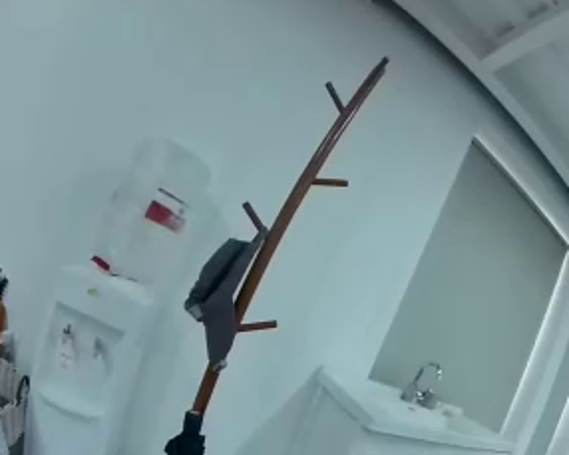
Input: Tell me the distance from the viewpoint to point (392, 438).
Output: 32.2 in
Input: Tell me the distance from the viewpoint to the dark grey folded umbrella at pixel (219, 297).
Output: 25.5 in
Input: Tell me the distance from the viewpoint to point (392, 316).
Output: 55.1 in
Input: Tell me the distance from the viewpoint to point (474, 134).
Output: 66.2 in
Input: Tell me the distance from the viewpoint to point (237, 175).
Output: 54.6 in
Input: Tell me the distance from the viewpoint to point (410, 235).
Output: 58.6 in
